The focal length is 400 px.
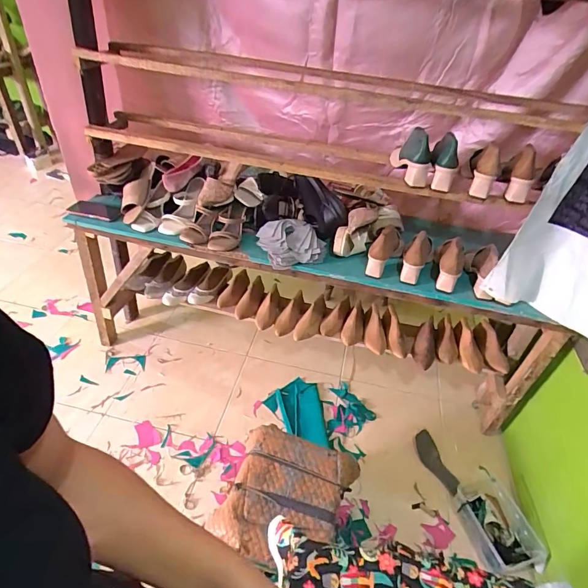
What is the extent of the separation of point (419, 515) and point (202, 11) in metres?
1.758

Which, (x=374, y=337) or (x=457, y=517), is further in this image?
(x=374, y=337)

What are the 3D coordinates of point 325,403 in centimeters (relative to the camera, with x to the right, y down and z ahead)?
(12.4, 43.0, 156.4)

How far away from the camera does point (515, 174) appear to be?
1.000m

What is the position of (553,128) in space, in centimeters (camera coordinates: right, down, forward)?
(77.3, -49.1, 118.7)

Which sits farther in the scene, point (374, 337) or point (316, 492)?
point (374, 337)

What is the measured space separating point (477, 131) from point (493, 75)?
155 millimetres

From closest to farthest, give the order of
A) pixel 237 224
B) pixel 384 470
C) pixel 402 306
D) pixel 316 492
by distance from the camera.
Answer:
pixel 316 492 < pixel 237 224 < pixel 384 470 < pixel 402 306

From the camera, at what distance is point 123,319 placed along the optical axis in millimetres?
1820

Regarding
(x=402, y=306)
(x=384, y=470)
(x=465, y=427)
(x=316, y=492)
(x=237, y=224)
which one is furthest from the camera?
(x=402, y=306)

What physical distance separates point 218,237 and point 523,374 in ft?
3.593

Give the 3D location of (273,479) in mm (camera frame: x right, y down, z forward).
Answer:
(-54, 486, 1045)

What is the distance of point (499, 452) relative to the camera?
1.460m

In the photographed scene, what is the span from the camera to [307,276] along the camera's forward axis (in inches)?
47.39

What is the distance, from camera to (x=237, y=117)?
1.375 meters

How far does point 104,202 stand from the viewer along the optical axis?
4.589ft

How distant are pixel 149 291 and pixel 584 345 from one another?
1.489m

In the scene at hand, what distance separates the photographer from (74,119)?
4.029 feet

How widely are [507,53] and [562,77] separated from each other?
6.67 inches

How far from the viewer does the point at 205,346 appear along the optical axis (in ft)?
5.756

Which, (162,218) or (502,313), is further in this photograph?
(162,218)

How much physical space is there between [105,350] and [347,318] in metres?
1.018

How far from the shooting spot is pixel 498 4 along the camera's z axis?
1044 mm
